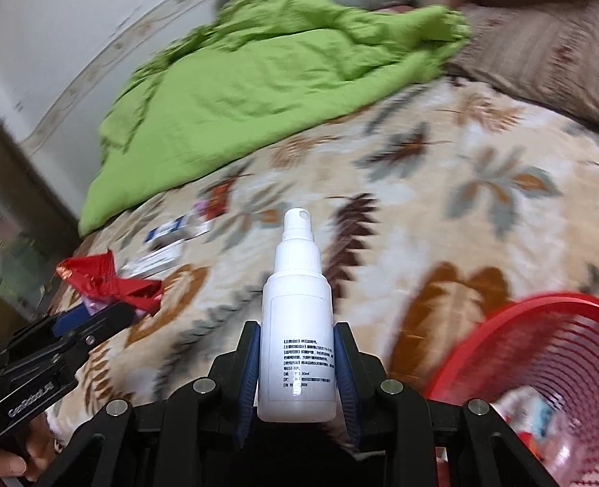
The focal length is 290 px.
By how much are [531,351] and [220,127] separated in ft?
2.481

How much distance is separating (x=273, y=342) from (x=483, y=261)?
0.215m

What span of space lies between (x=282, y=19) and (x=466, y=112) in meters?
0.582

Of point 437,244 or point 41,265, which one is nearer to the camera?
point 437,244

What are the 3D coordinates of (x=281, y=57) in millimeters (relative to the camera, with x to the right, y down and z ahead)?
(-46, -500, 671)

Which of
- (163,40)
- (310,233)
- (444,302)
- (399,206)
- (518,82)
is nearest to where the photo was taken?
(310,233)

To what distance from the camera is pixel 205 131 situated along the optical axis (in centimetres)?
69.2

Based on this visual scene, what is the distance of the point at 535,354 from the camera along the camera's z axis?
0.166 meters

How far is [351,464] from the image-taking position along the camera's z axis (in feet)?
0.576

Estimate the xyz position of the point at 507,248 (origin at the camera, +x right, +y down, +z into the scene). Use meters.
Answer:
(0.193, 0.003, 0.222)

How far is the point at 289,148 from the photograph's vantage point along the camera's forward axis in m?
0.586

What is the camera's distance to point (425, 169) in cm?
35.0

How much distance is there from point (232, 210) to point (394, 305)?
341mm

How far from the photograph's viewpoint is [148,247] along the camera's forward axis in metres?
0.536

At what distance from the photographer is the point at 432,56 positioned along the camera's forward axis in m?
0.536

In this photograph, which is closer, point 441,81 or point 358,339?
point 358,339

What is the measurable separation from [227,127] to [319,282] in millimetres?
675

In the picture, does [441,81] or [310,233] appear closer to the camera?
[310,233]

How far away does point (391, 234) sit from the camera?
0.295 metres

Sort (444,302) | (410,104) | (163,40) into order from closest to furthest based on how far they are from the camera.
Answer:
(444,302)
(410,104)
(163,40)

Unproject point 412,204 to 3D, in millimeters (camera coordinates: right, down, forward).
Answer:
(127, -44, 312)

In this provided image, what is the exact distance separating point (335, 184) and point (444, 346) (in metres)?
0.275

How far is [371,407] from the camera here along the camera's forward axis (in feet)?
0.236
